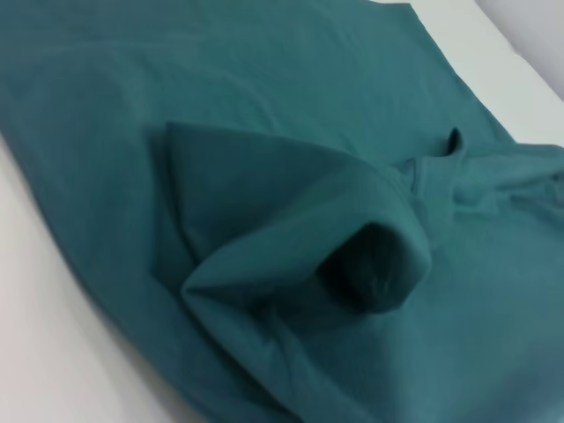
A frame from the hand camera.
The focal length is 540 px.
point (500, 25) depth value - 92.1 centimeters
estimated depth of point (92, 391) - 19.6 centimeters
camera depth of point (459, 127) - 53.6 centimeters
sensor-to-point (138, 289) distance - 22.8 centimeters
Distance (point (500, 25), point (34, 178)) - 89.6 centimeters
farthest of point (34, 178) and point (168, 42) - point (168, 42)
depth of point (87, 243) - 22.9 centimeters
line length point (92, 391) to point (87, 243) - 6.3 centimeters
